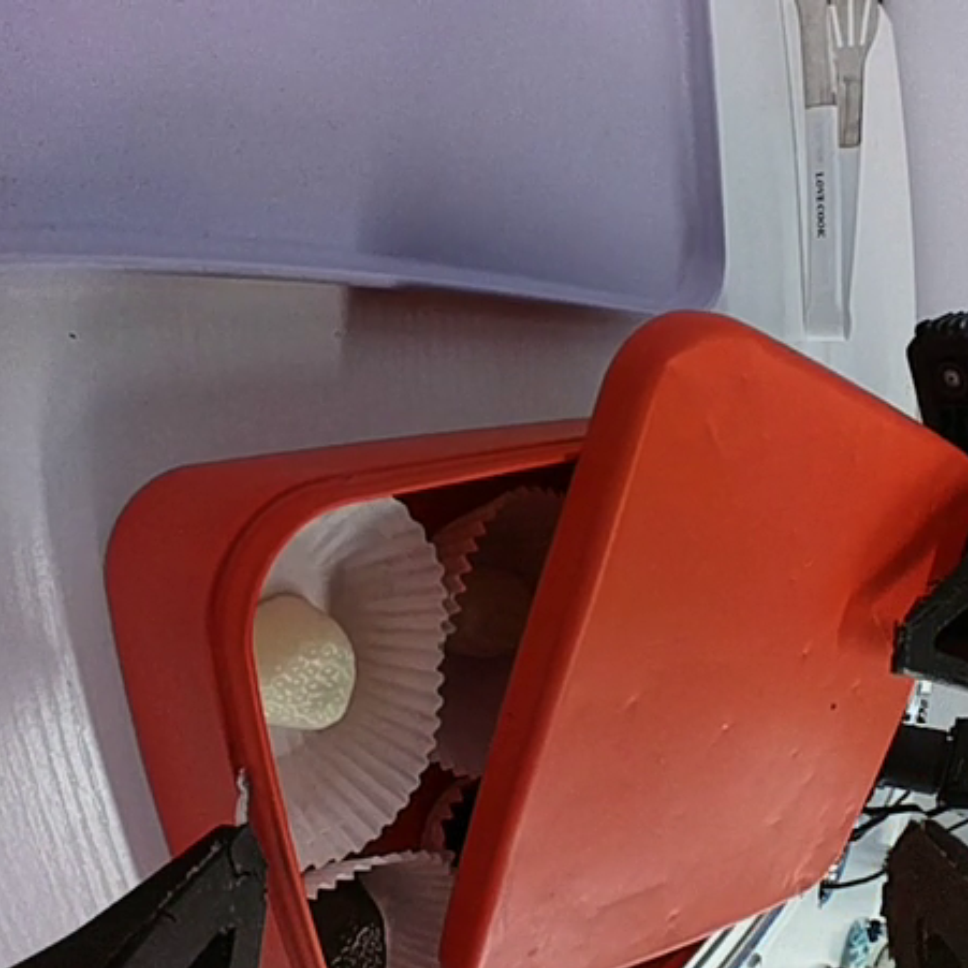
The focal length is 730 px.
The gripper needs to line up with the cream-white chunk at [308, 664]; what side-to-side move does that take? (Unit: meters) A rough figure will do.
0.06 meters to the left.

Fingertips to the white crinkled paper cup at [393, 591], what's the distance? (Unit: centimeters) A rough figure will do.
8 centimeters.

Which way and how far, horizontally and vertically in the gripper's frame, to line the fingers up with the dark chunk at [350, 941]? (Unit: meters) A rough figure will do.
0.06 meters to the left; 0.08 meters down.

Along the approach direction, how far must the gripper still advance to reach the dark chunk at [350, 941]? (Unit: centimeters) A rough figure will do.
3 centimeters.

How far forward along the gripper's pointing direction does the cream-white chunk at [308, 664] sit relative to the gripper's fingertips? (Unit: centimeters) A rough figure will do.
5 centimeters.

